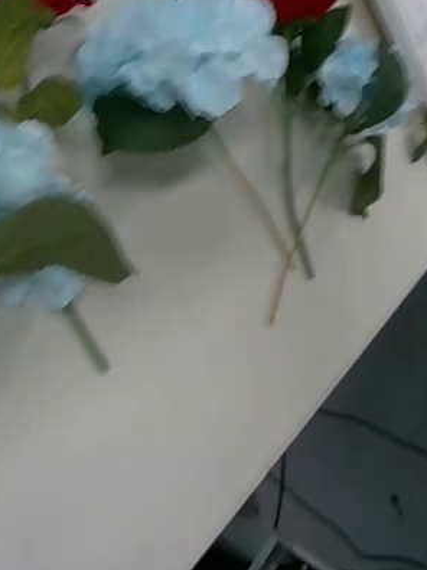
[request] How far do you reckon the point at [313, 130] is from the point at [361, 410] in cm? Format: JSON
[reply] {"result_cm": 142.2}
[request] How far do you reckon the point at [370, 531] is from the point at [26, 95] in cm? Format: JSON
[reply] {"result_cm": 185.0}
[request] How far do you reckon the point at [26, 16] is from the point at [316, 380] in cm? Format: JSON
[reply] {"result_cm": 41.9}
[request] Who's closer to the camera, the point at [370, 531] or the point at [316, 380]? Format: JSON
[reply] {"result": "point at [316, 380]"}
